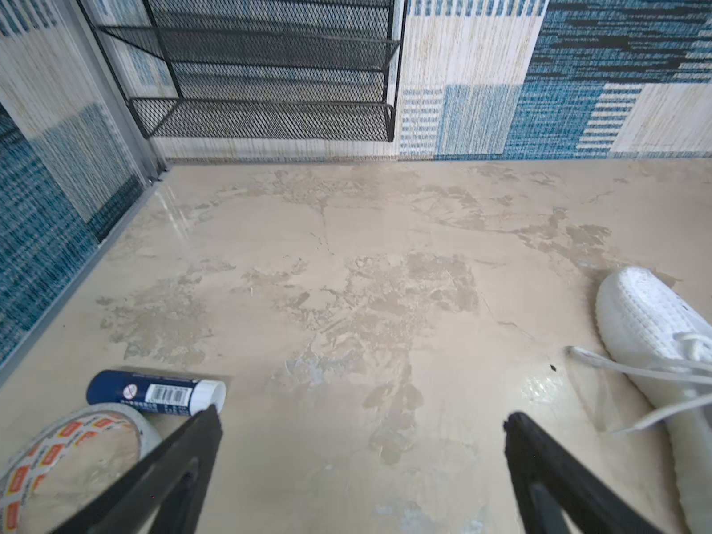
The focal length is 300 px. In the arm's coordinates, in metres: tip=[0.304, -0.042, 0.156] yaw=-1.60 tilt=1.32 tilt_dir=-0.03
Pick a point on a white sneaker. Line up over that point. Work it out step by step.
White sneaker: pixel (700, 384)
Where the gripper would land: (356, 527)
Error right in the image ≈ 0.240 m
Error up in the image ≈ 0.064 m
Image right, in the arm's axes = (cos(yaw), sin(yaw)) = (cos(-1.60), sin(-1.60)) = (-0.029, -1.000)
Image up, in the arm's axes = (-sin(yaw), cos(yaw)) = (1.000, -0.029)
Move = error right * image right + error up * image up = 0.240 * (-0.029, -1.000) + 0.064 * (1.000, -0.029) = (0.057, -0.242) m
Goal = tip + move = (0.304, -0.042) + (0.057, -0.242) = (0.361, -0.284) m
Length of the move = sqrt(0.057^2 + (-0.242)^2) = 0.249 m
Lined up to begin with (within 0.02 m)? 0.249 >= 0.02, so no
